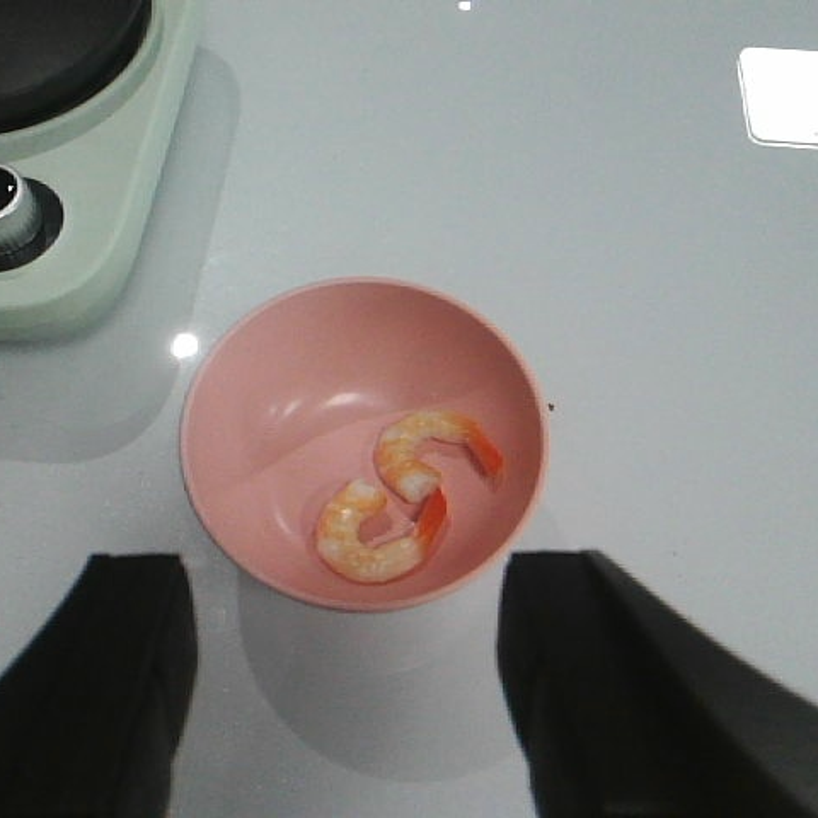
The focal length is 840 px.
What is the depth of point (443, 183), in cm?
44.0
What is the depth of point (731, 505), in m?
0.350
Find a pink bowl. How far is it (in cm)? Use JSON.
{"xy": [295, 392], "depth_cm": 35.3}
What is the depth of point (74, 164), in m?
0.373
